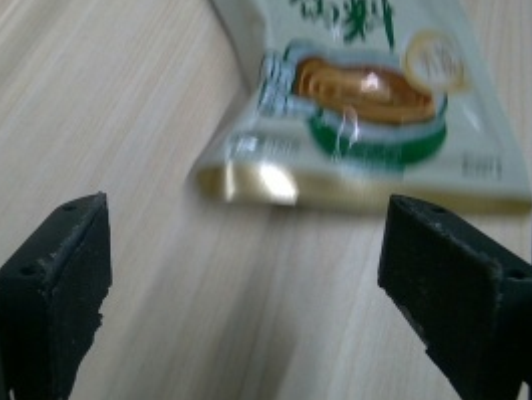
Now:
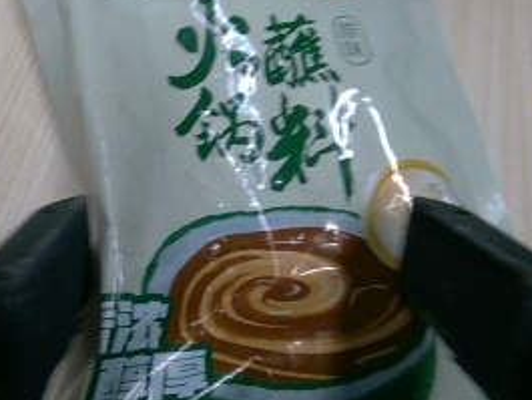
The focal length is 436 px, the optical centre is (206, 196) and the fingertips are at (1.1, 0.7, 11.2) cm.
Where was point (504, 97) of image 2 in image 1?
[498, 39]
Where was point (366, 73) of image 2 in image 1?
out of view
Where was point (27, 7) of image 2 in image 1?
out of view
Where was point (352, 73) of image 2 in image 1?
out of view
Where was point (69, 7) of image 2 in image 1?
out of view
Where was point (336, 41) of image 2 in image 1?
out of view
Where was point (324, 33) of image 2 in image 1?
out of view
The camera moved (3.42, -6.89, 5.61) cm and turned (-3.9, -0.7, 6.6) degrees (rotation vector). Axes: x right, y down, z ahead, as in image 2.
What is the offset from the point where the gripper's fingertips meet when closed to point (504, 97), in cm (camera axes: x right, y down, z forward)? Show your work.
Same point in image 1: (498, 39)
Lens distortion: small
With the camera's turn undone = (498, 39) rotated by (3.9, 0.7, -6.6) degrees = (492, -31)
Shift in y = -31 - 97 = -128 px
Pixels from centre = -31 - 196 = -227 px
Depth = (focal length · move down - pixels from centre · move ahead) / shift = (436 · (-6.89) - (-227) · 5.61) / (-128) = (-3004.04 - (-1273.47)) / (-128) = -1730.57 / (-128) = 13.5 cm
Right of the camera = (x - centre x) · depth / focal length = (504 - 206) · 13.5 / 436 = 9.2 cm
Down from the camera = (y - centre y) · depth / focal length = (97 - 196) · 13.5 / 436 = -3.1 cm
Offset = (right, down, depth) - fingertips = (9.2, -3.1, 13.5) - (1.1, 0.7, 11.2) = (8.1, -3.8, 2.3) cm
Would the fingertips close on that exact spot? no
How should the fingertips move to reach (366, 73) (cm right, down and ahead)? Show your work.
Same point in image 1: out of view, so can't triangulate
Estimated depth ≈ 11.9 cm
Right of the camera = (x - centre x) · depth / focal length = (366 - 206) · 11.9 / 436 = 4.4 cm
Down from the camera = (y - centre y) · depth / focal length = (73 - 196) · 11.9 / 436 = -3.4 cm
Offset = (right, down, depth) - fingertips = (4.4, -3.4, 11.9) - (1.1, 0.7, 11.2) = (3.3, -4.1, 0.7) cm
Would the fingertips close on that exact spot? no
